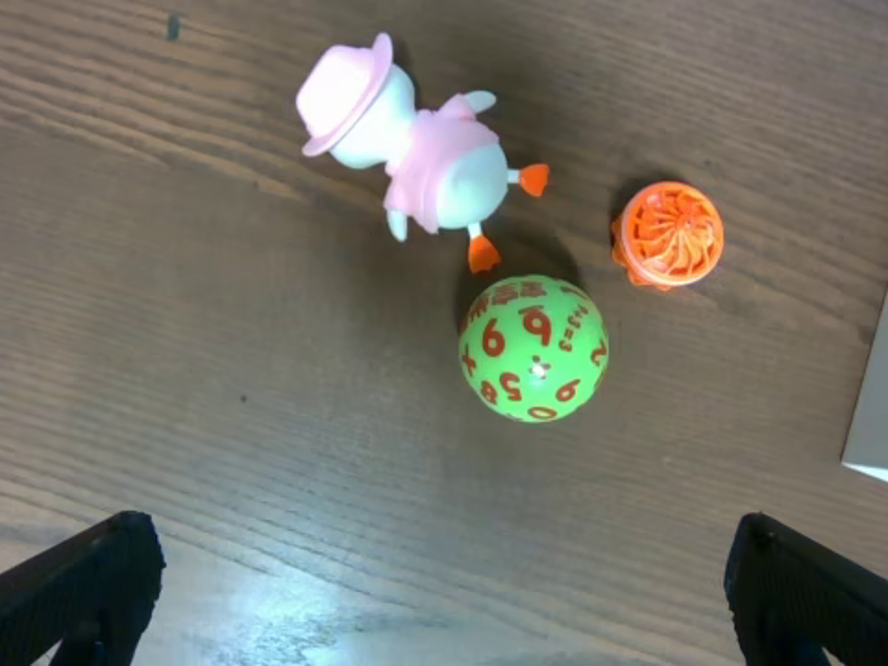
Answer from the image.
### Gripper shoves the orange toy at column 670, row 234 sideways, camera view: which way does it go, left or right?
right

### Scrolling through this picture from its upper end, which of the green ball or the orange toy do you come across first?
the orange toy

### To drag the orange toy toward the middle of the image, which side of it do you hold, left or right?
left

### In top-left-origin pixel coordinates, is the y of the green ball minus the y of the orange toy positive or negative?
positive

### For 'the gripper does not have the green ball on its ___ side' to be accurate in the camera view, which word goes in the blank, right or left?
left

